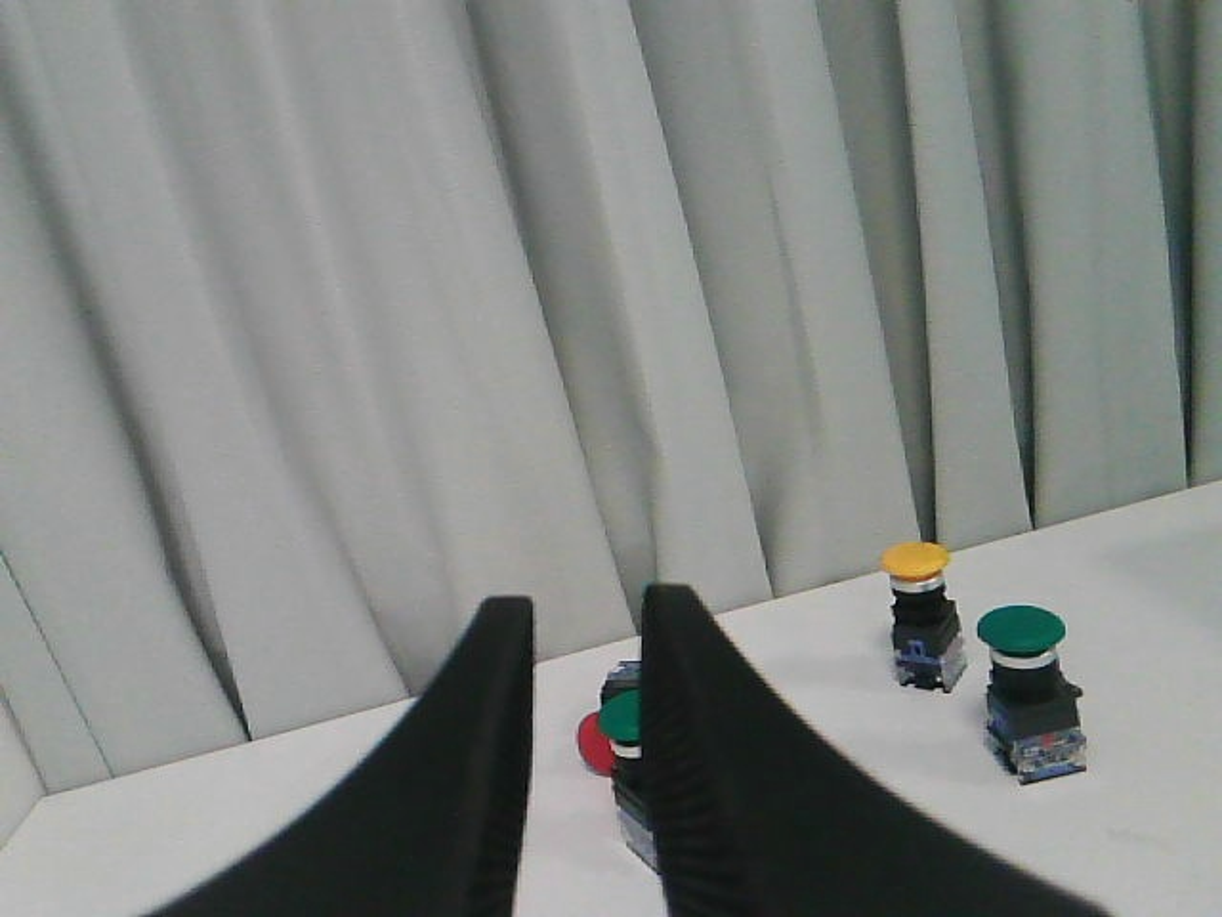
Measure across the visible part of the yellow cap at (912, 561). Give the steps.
Actual span ≈ 3.5 cm
Edges: (883, 561), (948, 561)
Span in the image = 948 - 883 = 65 px
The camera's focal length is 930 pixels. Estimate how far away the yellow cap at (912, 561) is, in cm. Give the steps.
Distance from the camera = focal length * actual span / span in the image = 930 * 3.5 / 65 = 50.1 cm
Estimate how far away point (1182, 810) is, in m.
0.412
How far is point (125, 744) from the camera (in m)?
0.659
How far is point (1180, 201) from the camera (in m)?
0.674
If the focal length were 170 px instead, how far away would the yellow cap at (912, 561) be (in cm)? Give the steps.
Distance from the camera = focal length * actual span / span in the image = 170 * 3.5 / 65 = 9.2 cm
